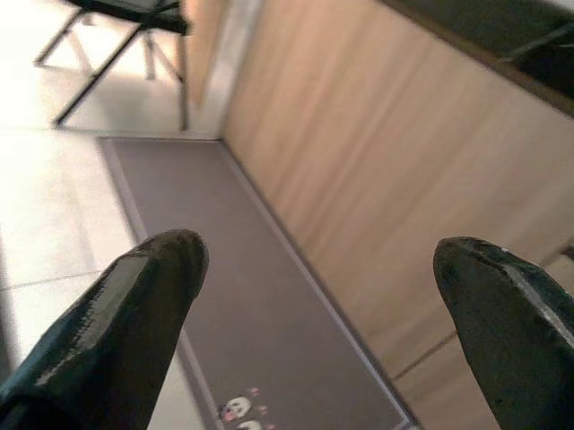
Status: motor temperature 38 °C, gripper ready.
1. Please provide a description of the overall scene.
A long grey mat with a small cartoon design lies on a light tiled floor beside a light wood-panelled unit with a dark top. The dark legs of a piece of furniture, apparently a chair, stand beyond the far end of the mat. Two dark gripper fingers extend into view from the lower part of the picture.
2. What's the depth of the surface at (360, 202) in this frame (cm)? Leave out the unit.
98.4
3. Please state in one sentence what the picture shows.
The picture shows an indoor floor area with a grey mat running alongside light wood panelling, viewed between two dark gripper fingers.
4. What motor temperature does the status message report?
The reported motor temperature is 38 °C.
